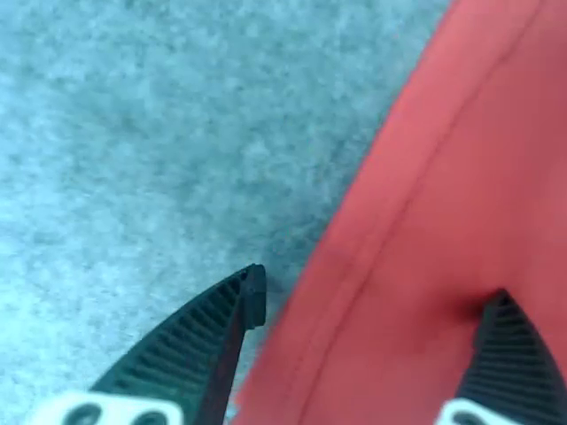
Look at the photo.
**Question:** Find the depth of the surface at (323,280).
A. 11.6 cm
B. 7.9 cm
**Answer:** A.

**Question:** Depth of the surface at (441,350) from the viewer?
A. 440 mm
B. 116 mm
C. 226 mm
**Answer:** B.

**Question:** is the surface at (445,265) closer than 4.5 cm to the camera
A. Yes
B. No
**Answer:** B.

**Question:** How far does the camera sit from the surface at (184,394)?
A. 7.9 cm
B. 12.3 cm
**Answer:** A.

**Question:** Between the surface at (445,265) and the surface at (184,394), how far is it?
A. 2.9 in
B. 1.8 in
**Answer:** A.

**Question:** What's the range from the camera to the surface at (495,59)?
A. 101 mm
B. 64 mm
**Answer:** A.

